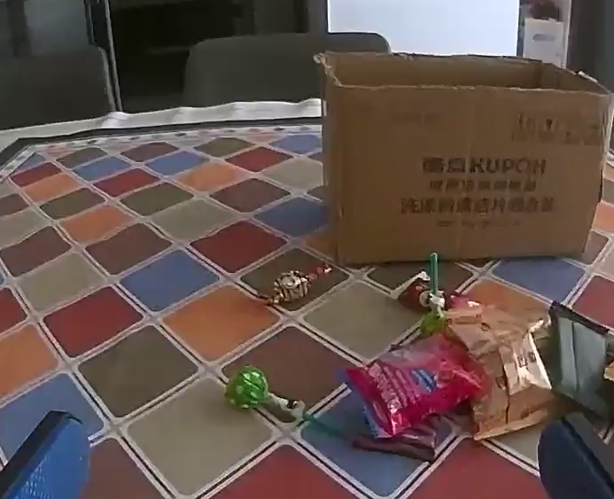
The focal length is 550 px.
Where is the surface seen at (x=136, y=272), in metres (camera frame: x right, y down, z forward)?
(-0.150, 0.020, 0.464)

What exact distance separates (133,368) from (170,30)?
131.41 inches

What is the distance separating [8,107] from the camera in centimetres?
98.5

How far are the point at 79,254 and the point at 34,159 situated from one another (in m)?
0.357

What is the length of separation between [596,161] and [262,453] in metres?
0.341

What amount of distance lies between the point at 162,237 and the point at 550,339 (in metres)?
0.358

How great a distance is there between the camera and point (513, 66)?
0.501 meters

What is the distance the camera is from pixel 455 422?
1.005 feet

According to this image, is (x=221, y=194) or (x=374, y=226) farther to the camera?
(x=221, y=194)

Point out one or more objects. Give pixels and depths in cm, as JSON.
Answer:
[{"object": "patterned cloth", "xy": [159, 279], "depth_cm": 45.3}]

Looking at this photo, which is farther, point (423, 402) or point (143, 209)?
point (143, 209)

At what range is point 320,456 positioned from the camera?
29.1cm

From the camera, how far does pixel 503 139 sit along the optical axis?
39.3 cm

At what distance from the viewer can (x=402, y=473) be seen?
276 millimetres

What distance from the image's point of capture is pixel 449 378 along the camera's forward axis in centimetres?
28.9

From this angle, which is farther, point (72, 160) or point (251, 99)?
point (251, 99)

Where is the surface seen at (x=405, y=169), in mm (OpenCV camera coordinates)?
(74, -60, 406)

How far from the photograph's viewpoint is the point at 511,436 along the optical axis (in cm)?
29.2
